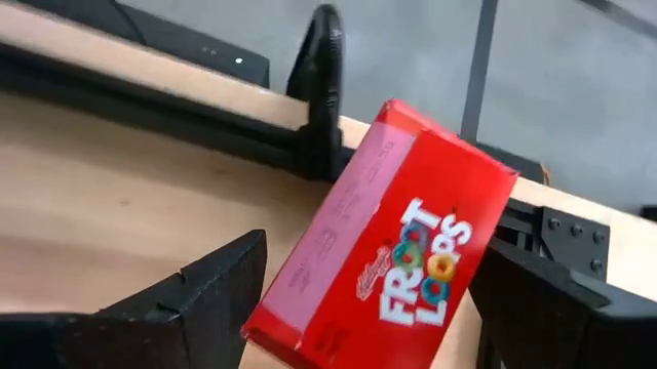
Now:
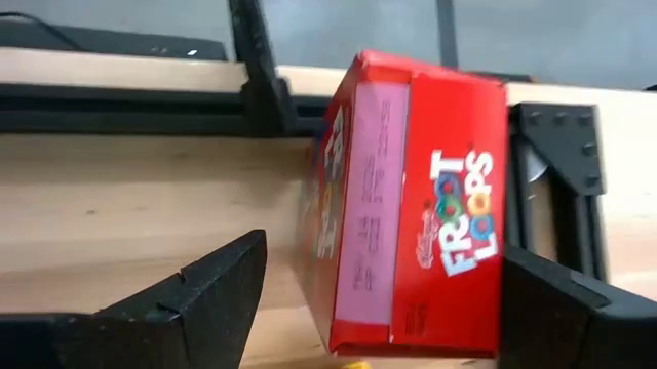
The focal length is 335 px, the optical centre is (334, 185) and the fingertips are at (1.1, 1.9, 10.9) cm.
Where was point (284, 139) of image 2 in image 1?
[324, 184]
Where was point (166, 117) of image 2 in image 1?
[223, 135]
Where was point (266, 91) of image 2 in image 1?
[323, 137]
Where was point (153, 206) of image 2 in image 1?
[182, 211]
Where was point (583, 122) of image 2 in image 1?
[597, 239]
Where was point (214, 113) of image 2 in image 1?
[266, 142]
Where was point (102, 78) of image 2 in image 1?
[173, 83]
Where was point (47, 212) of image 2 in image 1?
[83, 191]
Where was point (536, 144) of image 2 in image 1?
[548, 246]
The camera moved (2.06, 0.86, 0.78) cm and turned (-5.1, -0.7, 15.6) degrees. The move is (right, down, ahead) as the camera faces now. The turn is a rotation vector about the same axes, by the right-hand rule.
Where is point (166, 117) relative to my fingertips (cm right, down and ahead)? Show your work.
In image 1: (223, 135)
Lens distortion: small
Without the rotation = (223, 135) rotated by (5.1, 0.7, -15.6) degrees = (213, 136)
Parallax in x = 213 - 166 = 47 px
Pixels from centre = 213 - 334 = -121 px
Depth = (focal length * move right - pixels from centre * move ahead) / parallax = (335 * 2.06 - (-121) * 0.78) / 47 = (690.1 - (-94.38)) / 47 = 784.48 / 47 = 16.7 cm
Right of the camera = (x - centre x) * depth / focal length = (166 - 334) * 16.7 / 335 = -8.4 cm
Down from the camera = (y - centre y) * depth / focal length = (117 - 185) * 16.7 / 335 = -3.4 cm
Offset = (right, down, depth) - fingertips = (-8.4, -3.4, 16.7) - (1.1, 1.9, 10.9) = (-9.5, -5.3, 5.8) cm
Between the fingers? no
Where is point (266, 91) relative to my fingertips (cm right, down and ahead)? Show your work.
In image 1: (323, 137)
Lens distortion: small
Without the rotation = (323, 137) rotated by (5.1, 0.7, -15.6) degrees = (310, 111)
Parallax in x = 310 - 266 = 44 px
Pixels from centre = 310 - 334 = -24 px
Depth = (focal length * move right - pixels from centre * move ahead) / parallax = (335 * 2.06 - (-24) * 0.78) / 44 = (690.1 - (-18.72)) / 44 = 708.82 / 44 = 16.1 cm
Right of the camera = (x - centre x) * depth / focal length = (266 - 334) * 16.1 / 335 = -3.3 cm
Down from the camera = (y - centre y) * depth / focal length = (91 - 185) * 16.1 / 335 = -4.5 cm
Offset = (right, down, depth) - fingertips = (-3.3, -4.5, 16.1) - (1.1, 1.9, 10.9) = (-4.4, -6.4, 5.2) cm
Between the fingers? no
